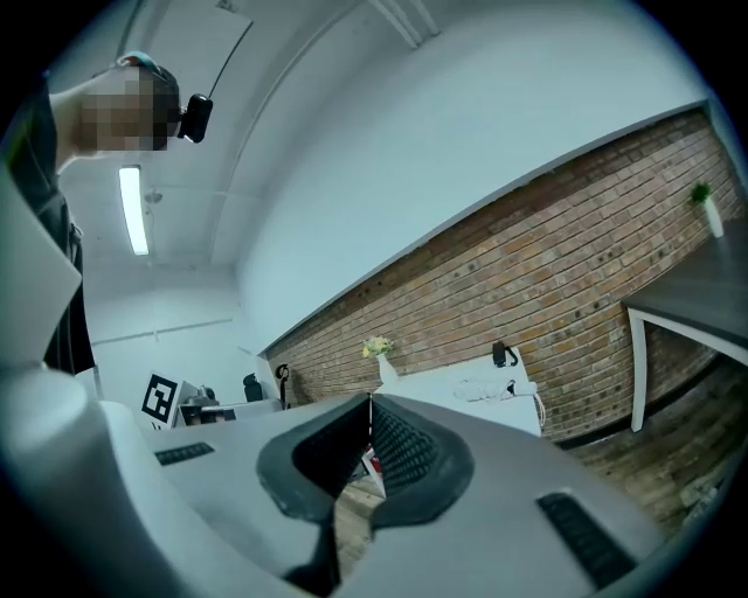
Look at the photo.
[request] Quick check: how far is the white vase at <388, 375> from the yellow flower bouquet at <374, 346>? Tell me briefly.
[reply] The distance is about 19.9 cm.
